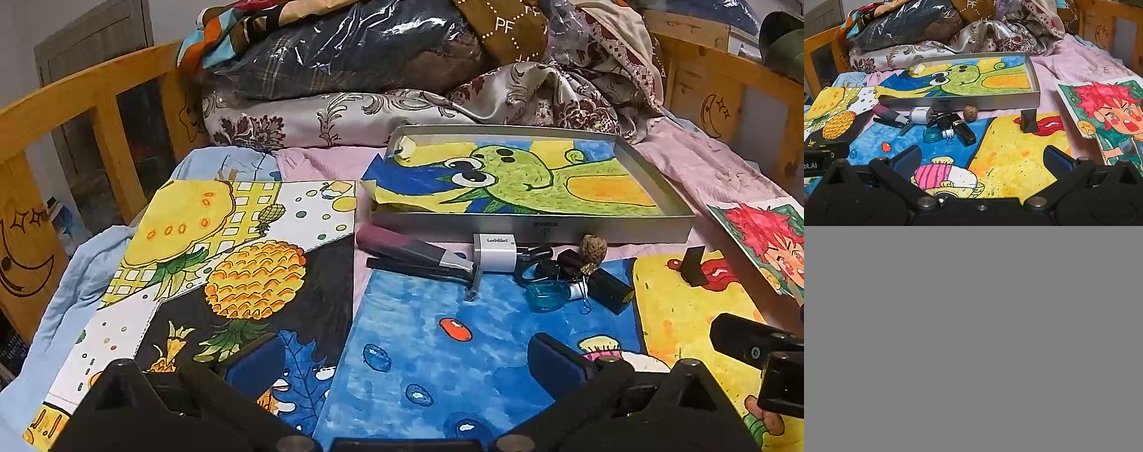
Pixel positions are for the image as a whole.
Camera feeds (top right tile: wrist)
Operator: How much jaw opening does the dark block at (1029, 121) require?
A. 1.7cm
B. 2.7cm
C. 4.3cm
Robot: B
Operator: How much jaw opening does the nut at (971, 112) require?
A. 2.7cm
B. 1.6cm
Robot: A
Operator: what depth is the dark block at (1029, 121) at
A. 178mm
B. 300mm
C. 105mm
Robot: B
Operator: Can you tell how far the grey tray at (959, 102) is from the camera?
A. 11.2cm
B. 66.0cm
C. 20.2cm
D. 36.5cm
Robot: D
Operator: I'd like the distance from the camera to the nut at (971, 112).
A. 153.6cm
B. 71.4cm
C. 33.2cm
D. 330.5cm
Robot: C
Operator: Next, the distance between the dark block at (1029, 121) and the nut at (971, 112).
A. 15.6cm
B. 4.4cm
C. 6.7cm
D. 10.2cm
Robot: D
